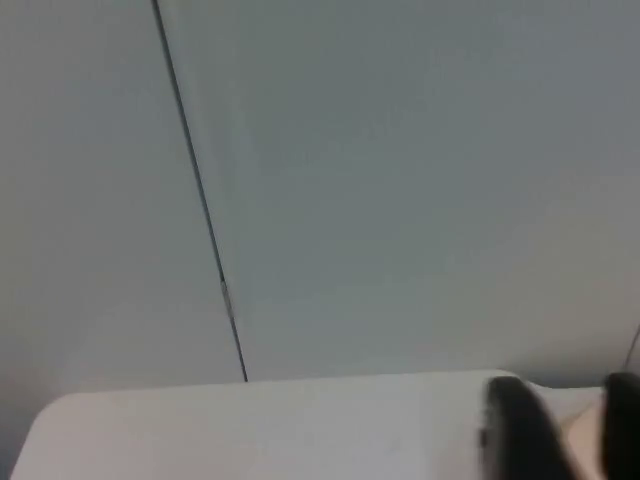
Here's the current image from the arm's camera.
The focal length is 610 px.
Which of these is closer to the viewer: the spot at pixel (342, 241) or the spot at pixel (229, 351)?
Of the spot at pixel (342, 241) and the spot at pixel (229, 351), the one in front from the camera's view is the spot at pixel (342, 241).
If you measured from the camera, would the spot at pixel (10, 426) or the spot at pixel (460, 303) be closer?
Comparing the spot at pixel (10, 426) with the spot at pixel (460, 303), the nearer to the camera is the spot at pixel (460, 303).
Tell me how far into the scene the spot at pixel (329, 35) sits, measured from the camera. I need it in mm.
The camera is separated from the spot at pixel (329, 35) by 414 mm.
